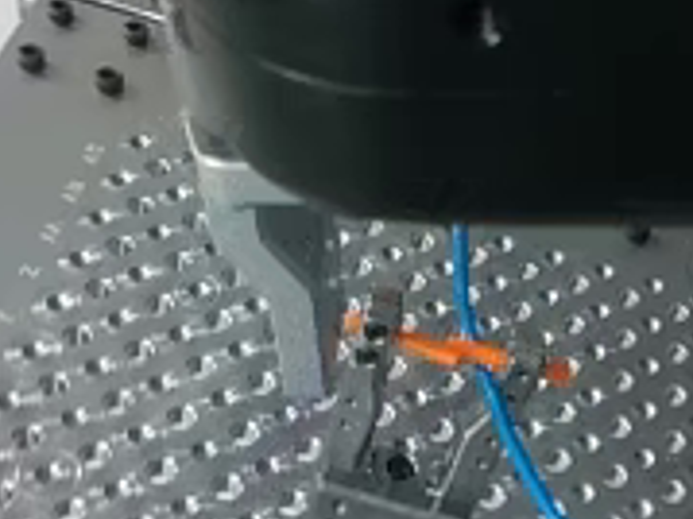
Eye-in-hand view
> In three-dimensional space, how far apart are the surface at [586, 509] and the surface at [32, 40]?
Looks like 275 millimeters.
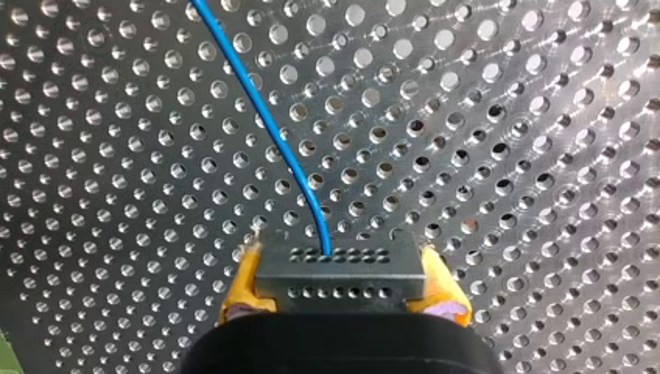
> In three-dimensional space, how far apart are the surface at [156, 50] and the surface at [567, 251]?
Looks like 248 millimeters.
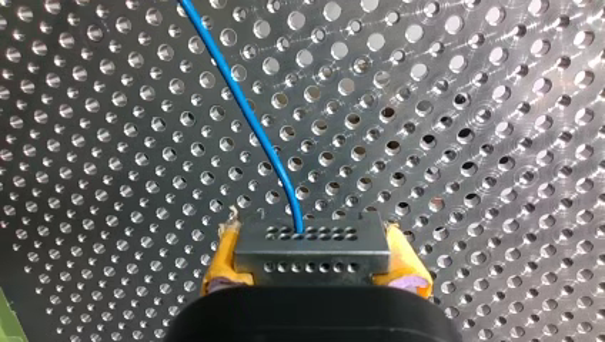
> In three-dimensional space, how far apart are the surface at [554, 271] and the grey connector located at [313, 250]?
Looks like 217 millimeters.
